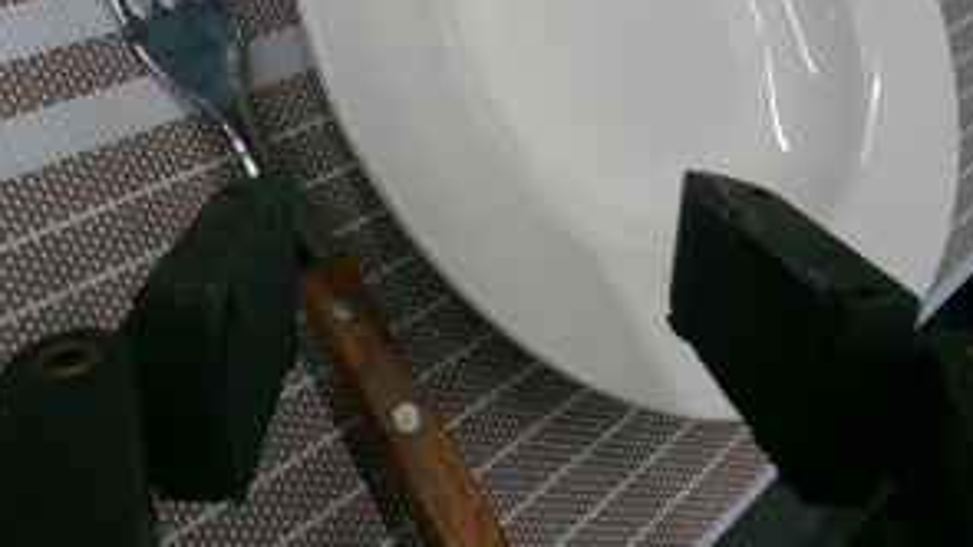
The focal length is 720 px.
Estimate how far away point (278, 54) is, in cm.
16.6
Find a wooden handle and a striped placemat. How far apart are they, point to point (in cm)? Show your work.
Wooden handle: at (456, 522), depth ≈ 14.7 cm
Striped placemat: at (4, 169), depth ≈ 13.7 cm
Gap across the image ≈ 11.4 cm
Depth gap = 14.7 - 13.7 = 1.0 cm
Distance = sqrt(gap across the image^2 + depth gap^2) = sqrt(11.4^2 + 1.0^2) = 11.4 cm
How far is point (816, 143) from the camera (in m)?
0.21
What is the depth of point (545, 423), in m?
0.17
